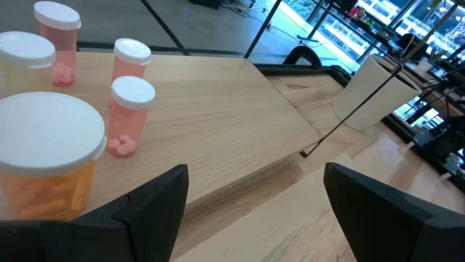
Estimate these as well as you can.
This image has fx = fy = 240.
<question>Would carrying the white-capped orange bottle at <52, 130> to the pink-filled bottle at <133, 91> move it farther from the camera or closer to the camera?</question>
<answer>farther</answer>
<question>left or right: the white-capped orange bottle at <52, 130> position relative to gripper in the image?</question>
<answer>left</answer>
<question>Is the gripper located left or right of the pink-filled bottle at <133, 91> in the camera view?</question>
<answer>right</answer>
